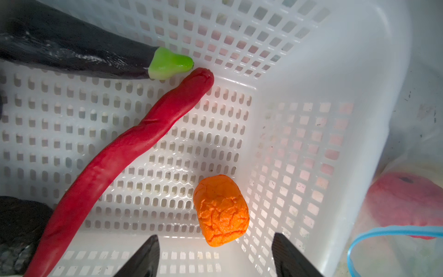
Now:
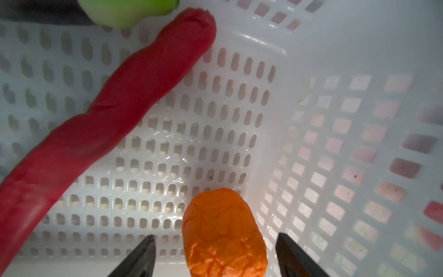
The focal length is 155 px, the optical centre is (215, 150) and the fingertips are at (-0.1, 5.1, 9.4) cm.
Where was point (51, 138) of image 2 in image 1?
[118, 139]
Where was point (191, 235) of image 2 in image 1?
[201, 196]
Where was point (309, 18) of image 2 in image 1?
[264, 72]
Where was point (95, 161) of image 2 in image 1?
[141, 154]
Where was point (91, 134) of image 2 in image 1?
[141, 137]
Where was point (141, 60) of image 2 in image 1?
[172, 95]
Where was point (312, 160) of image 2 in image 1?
[285, 156]
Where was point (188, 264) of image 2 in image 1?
[199, 213]
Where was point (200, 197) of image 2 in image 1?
[205, 179]
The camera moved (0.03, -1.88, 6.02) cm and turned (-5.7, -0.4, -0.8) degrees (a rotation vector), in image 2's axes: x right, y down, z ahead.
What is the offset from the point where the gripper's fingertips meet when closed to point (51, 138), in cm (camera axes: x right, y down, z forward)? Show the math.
Match in image 1: (118, 139)
Lens distortion: small
Without the rotation = (118, 139) rotated by (5.7, 0.4, 0.8) degrees = (119, 122)
Shift in x = 119 - 51 = 68 px
Pixels from centre = 119 - 215 = -96 px
Depth = (focal length * move right - pixels from centre * move ahead) / shift = (155 * 0.03 - (-96) * 6.02) / 68 = (4.65 - (-577.92)) / 68 = 582.57 / 68 = 8.6 cm
Right of the camera = (x - centre x) * depth / focal length = (51 - 215) * 8.6 / 155 = -9.1 cm
Down from the camera = (y - centre y) * depth / focal length = (138 - 150) * 8.6 / 155 = -0.7 cm
From the fingertips = (right, down, depth) - fingertips = (-9.1, -0.7, 8.6) - (-0.1, 5.1, 9.4) = (-9.0, -5.8, -0.8) cm
Between the fingers? no
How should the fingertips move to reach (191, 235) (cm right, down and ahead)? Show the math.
Match in image 1: (201, 196)
Lens distortion: small
Without the rotation = (201, 196) rotated by (5.7, 0.4, 0.8) degrees = (202, 179)
Shift in y = 179 - 235 = -56 px
Pixels from centre = 179 - 150 = 29 px
Depth = (focal length * move down - pixels from centre * move ahead) / shift = (155 * (-1.88) - 29 * 6.02) / (-56) = (-291.4 - 174.58) / (-56) = -465.98 / (-56) = 8.3 cm
Right of the camera ≈ -1.3 cm
Down from the camera ≈ 4.2 cm
From the fingertips = (right, down, depth) - fingertips = (-1.3, 4.2, 8.3) - (-0.1, 5.1, 9.4) = (-1.2, -0.9, -1.1) cm
Between the fingers? maybe
